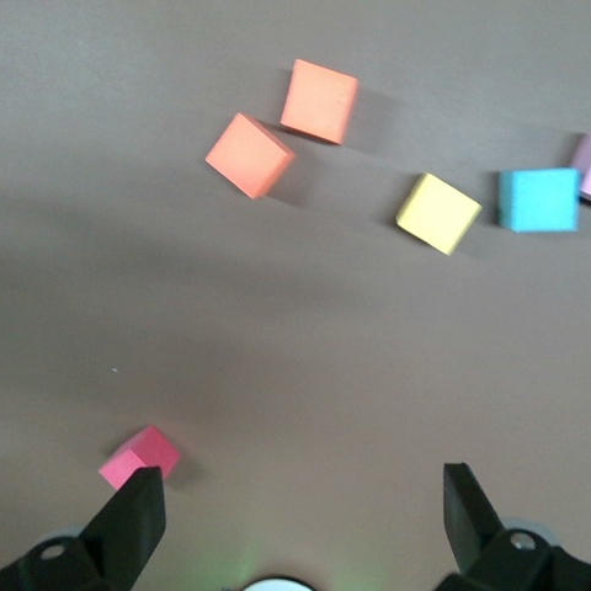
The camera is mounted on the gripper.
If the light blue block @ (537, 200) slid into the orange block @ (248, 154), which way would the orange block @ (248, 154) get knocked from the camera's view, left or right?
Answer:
left
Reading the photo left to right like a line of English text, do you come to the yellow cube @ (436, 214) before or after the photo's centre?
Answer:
after
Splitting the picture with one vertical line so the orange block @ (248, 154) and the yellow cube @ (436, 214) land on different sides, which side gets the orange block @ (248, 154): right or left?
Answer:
left
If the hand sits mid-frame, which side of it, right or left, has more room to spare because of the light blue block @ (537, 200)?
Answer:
left
